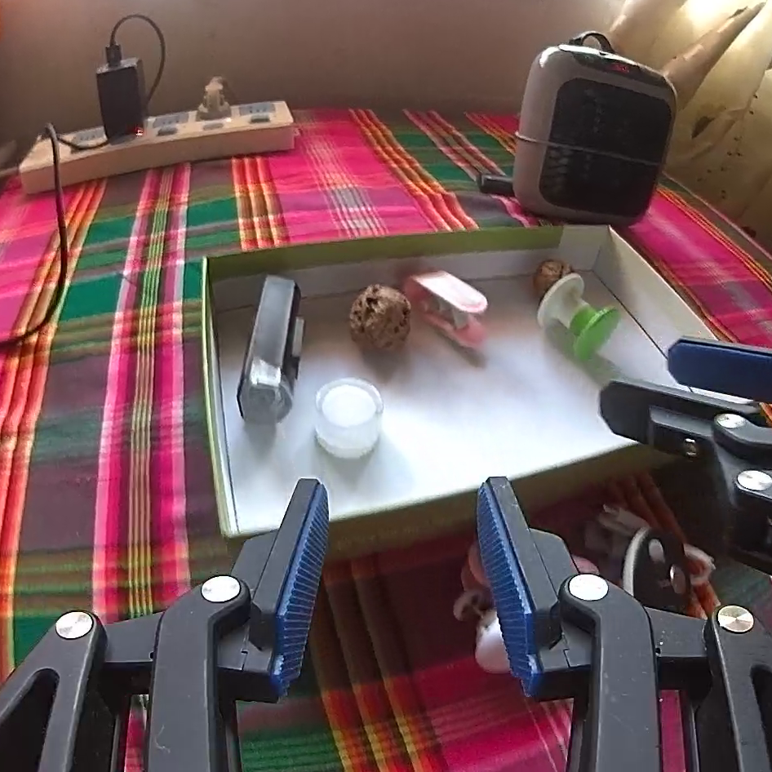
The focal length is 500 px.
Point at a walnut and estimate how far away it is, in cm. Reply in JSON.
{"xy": [380, 312], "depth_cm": 22.0}
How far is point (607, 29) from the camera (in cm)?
47.9
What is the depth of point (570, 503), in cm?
19.1
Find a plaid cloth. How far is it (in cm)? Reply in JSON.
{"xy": [3, 492], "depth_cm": 16.0}
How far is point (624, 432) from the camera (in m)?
0.144
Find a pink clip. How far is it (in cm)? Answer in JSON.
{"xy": [448, 304], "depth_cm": 24.5}
